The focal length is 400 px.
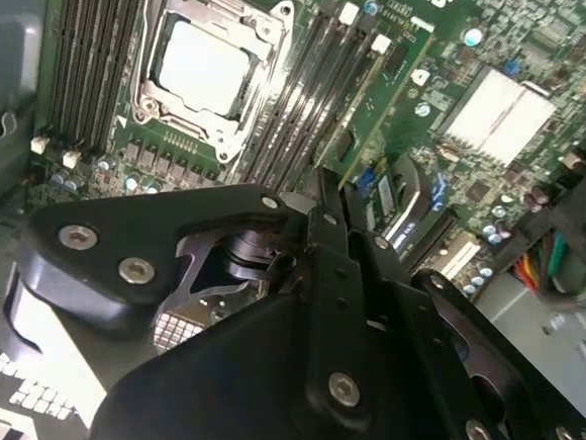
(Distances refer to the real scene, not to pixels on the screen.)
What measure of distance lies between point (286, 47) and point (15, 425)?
0.767 feet

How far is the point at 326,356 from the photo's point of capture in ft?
0.227

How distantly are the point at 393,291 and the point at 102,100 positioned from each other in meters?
0.220

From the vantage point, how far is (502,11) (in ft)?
0.643

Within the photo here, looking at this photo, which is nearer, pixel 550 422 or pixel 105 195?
pixel 550 422

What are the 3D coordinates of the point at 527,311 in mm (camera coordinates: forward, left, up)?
(248, -148, -57)

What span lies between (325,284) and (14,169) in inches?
10.23

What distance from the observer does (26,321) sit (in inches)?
3.00

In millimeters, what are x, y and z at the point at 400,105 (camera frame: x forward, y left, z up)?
(227, -62, 66)

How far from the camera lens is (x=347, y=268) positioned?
99 millimetres

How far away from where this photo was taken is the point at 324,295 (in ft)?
0.277

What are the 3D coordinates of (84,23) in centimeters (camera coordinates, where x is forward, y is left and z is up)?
(21.8, 11.4, 10.7)

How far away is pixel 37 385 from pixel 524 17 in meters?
0.318

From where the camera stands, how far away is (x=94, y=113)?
0.249 m

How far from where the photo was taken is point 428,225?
26.7cm

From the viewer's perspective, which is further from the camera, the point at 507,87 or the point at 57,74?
the point at 57,74

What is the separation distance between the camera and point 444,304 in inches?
4.46

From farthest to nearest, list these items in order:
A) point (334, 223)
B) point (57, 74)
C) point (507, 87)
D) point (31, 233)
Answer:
point (57, 74), point (507, 87), point (334, 223), point (31, 233)

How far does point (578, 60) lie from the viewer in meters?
0.203

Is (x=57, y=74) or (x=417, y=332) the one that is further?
(x=57, y=74)

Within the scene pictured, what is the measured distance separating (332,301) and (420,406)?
0.025 meters

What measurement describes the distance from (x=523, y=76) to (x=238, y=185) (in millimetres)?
182

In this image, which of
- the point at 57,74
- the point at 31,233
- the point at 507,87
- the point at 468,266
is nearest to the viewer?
the point at 31,233
